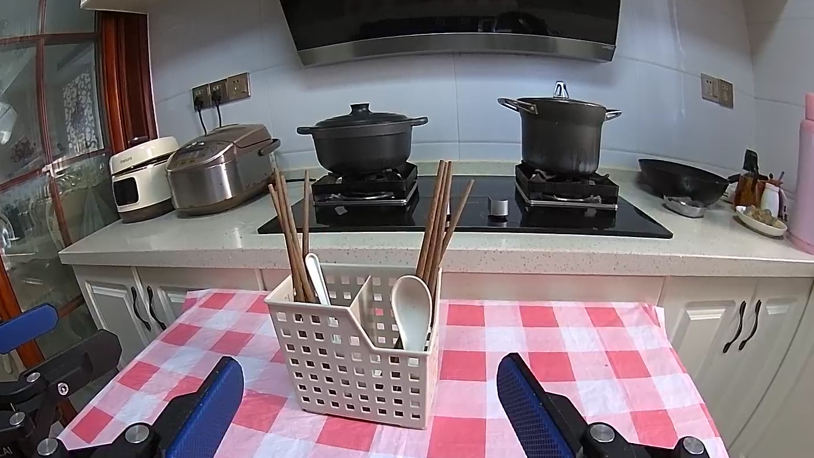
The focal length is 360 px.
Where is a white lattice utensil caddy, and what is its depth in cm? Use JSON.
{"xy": [345, 363], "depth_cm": 31.7}
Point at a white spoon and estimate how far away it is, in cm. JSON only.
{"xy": [412, 304], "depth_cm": 31.1}
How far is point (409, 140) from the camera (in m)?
0.763
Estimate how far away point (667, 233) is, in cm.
47.6
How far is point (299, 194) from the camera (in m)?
0.934
